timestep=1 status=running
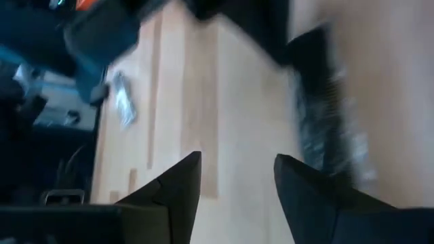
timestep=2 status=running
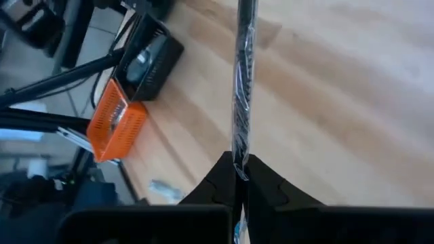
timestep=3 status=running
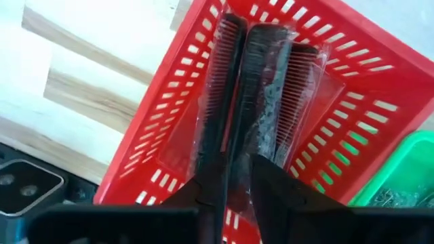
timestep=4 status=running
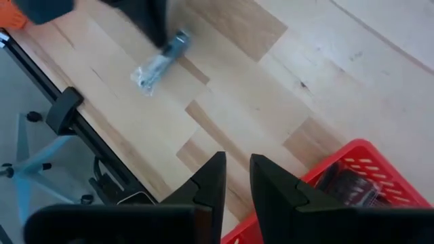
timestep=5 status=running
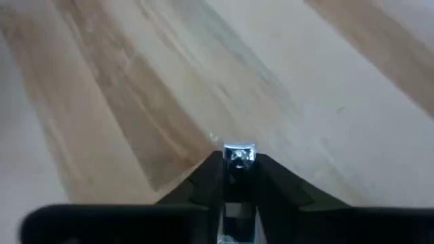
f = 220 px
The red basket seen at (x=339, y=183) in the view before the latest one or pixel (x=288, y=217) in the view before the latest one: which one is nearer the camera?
Pixel (x=288, y=217) in the view before the latest one.
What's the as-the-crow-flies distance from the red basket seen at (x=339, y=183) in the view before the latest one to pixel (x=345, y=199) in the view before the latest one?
1.4 centimeters.
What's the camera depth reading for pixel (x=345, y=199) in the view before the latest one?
17.9 centimeters.
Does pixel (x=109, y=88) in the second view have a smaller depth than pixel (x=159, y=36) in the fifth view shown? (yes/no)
No.
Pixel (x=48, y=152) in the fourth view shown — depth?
117.6 centimeters.
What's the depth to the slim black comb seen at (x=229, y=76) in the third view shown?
12.5 centimeters.
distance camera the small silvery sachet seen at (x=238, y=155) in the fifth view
9.5 centimeters.
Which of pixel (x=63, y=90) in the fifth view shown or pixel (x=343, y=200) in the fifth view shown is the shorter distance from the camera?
Pixel (x=343, y=200) in the fifth view shown.
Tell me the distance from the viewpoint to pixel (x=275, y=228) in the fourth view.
7.2 centimeters.
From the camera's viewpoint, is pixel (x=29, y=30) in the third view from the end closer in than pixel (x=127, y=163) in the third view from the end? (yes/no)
No.
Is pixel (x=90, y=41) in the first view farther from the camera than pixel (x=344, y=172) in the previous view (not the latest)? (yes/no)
No.
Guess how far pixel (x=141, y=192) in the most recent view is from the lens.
10.3 centimeters.
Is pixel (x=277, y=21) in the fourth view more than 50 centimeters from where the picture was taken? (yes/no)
No.
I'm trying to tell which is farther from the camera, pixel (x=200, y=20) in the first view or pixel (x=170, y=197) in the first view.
Pixel (x=200, y=20) in the first view.
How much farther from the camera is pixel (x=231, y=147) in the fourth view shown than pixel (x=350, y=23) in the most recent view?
12.4 centimeters.
